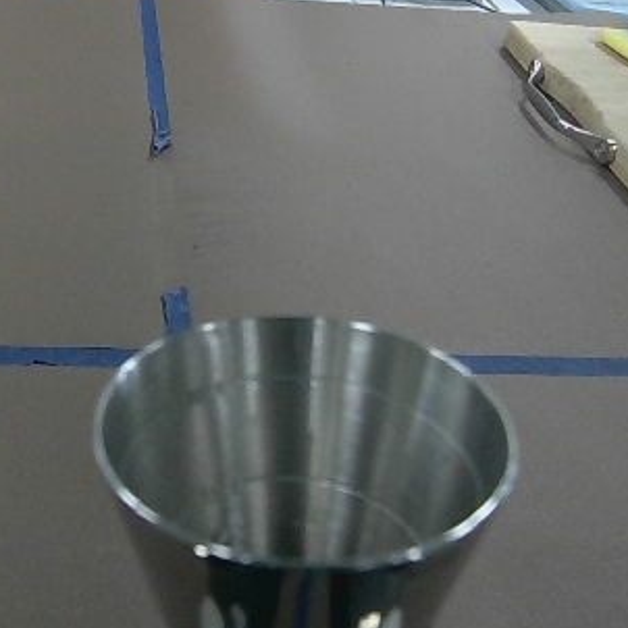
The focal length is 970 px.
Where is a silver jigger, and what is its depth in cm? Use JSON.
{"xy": [308, 471], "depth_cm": 20.6}
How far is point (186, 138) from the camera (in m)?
0.487
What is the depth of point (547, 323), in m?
0.378
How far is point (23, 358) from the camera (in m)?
0.331
